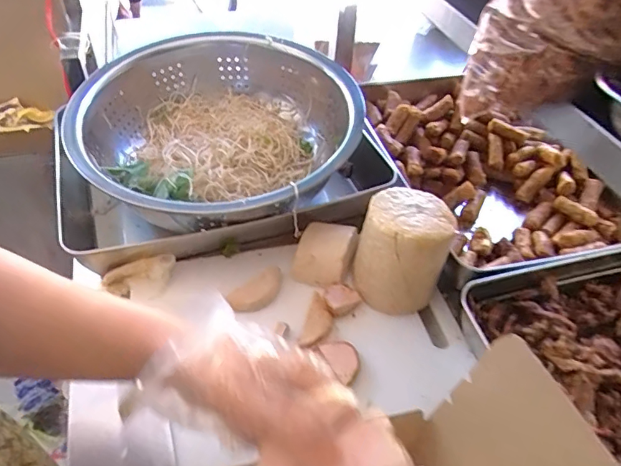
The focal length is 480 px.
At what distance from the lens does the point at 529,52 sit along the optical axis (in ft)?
1.049

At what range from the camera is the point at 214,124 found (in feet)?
2.393

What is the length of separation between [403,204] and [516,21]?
229 millimetres

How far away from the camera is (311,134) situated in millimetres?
700

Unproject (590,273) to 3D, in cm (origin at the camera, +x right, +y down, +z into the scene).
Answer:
(33.4, 4.9, 57.2)

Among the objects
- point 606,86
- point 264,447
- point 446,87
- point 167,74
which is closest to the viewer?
point 606,86

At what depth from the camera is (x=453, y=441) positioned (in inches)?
16.23

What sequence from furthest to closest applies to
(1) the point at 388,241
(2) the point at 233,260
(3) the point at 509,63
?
(2) the point at 233,260 → (1) the point at 388,241 → (3) the point at 509,63

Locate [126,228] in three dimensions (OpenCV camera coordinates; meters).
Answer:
(-0.238, -0.006, 0.619)

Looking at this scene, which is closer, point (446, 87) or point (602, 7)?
point (602, 7)

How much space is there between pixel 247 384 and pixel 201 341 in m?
0.042

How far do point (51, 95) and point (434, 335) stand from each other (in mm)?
709

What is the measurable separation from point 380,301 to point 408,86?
16.85 inches

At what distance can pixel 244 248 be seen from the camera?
607mm

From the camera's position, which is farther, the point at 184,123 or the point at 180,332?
the point at 184,123

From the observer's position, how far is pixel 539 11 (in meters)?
0.313

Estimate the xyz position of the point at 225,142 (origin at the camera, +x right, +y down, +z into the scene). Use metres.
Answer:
(-0.117, -0.125, 0.664)

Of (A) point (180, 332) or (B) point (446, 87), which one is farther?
(B) point (446, 87)

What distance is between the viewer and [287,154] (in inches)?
26.95

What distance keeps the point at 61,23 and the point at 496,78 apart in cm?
67.5

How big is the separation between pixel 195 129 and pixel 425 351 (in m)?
0.455

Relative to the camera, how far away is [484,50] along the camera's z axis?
0.353 metres

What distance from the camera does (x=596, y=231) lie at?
63.8cm
